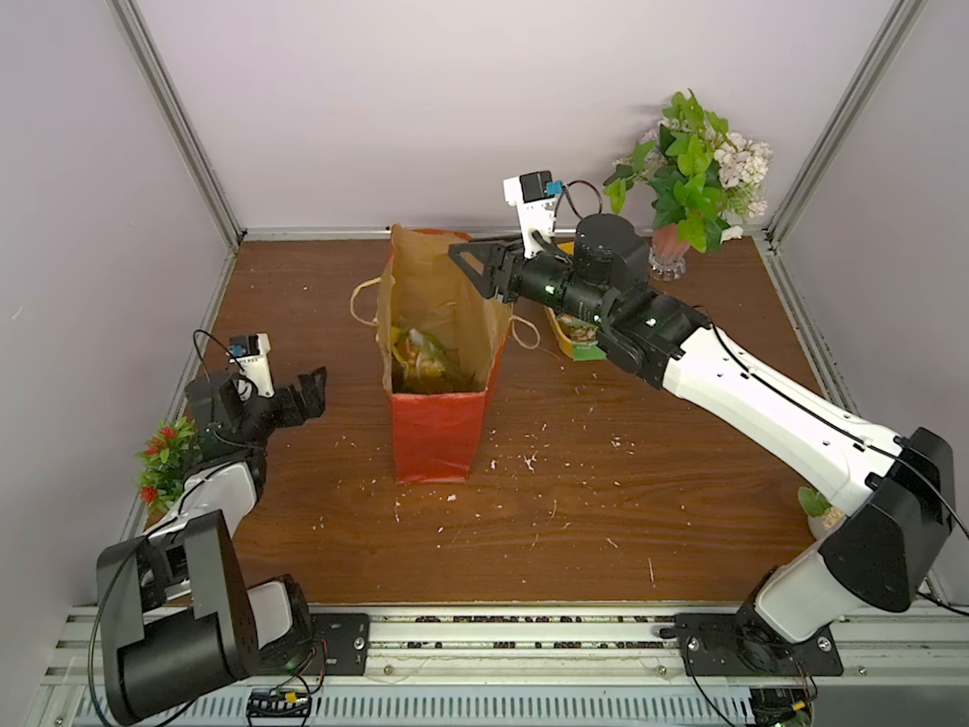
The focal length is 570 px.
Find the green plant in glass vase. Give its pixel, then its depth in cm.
(692, 164), 88.8 cm
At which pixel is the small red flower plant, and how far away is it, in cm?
(171, 452), 75.7 cm
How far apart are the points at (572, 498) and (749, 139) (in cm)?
66.3
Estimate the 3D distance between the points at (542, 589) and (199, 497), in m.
0.492
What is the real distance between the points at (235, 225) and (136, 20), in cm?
46.2
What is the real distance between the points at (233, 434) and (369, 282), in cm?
26.1
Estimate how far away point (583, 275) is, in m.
0.564
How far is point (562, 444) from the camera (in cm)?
92.9
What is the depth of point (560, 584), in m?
0.799
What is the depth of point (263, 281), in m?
1.167
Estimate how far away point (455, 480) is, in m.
0.890
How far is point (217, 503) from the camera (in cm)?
53.5
